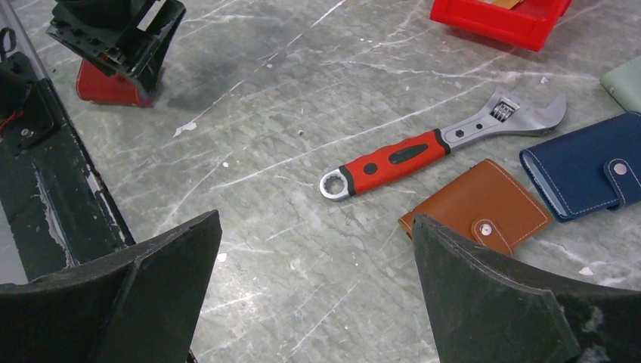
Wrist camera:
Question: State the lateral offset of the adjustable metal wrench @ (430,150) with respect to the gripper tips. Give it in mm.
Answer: 108 mm right

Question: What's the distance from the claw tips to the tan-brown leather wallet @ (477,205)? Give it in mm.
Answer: ~199 mm

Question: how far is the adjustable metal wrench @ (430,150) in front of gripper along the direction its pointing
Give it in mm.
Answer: ~149 mm

